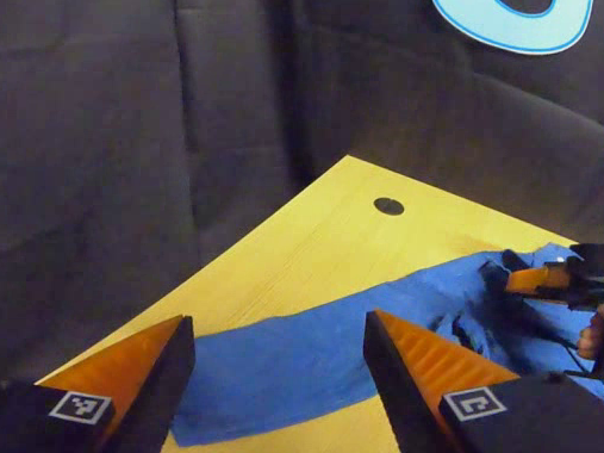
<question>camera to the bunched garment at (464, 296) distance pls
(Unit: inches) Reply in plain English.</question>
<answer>Estimated at 17.8 in.</answer>
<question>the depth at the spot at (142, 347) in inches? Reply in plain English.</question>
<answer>I'd estimate 4.7 in.</answer>
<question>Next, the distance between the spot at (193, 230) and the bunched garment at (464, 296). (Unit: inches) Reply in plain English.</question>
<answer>28.2 in or so.</answer>
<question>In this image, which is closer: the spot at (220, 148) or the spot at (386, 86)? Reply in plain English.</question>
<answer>Pretty sure it's the spot at (386, 86).</answer>
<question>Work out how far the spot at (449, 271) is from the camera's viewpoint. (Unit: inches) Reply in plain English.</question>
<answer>Roughly 19.2 in.</answer>
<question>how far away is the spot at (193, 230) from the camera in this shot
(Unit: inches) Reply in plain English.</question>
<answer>Roughly 38.1 in from the viewpoint.</answer>
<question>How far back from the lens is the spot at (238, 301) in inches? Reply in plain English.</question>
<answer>That's 16.6 in.</answer>
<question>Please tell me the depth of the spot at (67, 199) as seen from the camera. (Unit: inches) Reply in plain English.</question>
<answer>Its depth is about 25.1 in.</answer>
